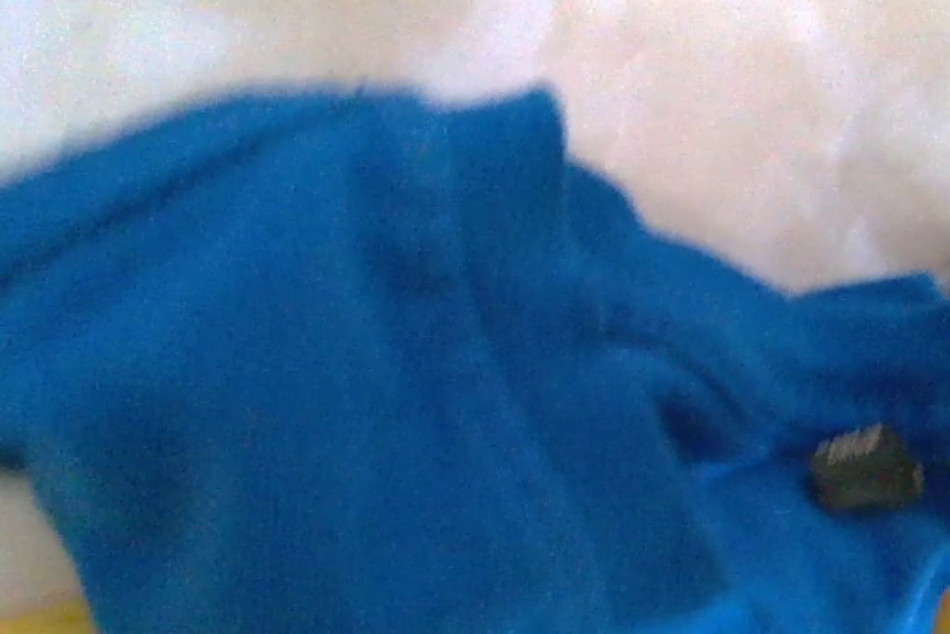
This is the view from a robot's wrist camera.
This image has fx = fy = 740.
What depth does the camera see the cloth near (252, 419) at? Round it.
About 3 inches

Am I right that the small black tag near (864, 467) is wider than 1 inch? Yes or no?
No

